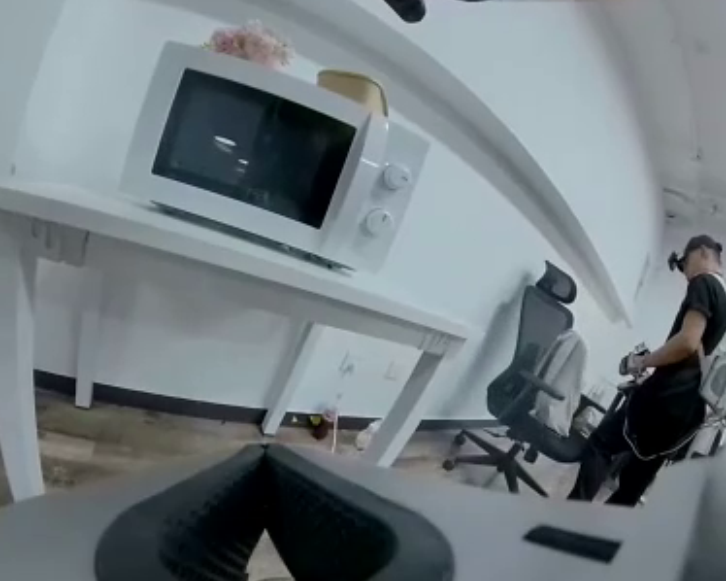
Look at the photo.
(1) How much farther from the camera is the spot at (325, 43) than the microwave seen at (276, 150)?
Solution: 41.5 cm
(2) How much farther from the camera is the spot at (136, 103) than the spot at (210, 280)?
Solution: 26.0 cm
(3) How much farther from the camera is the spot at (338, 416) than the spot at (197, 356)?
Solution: 44.4 cm
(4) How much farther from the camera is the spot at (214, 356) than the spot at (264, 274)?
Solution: 58.9 cm
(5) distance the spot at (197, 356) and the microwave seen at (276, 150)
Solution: 79.1 cm
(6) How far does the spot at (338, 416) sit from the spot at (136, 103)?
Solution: 144.3 cm
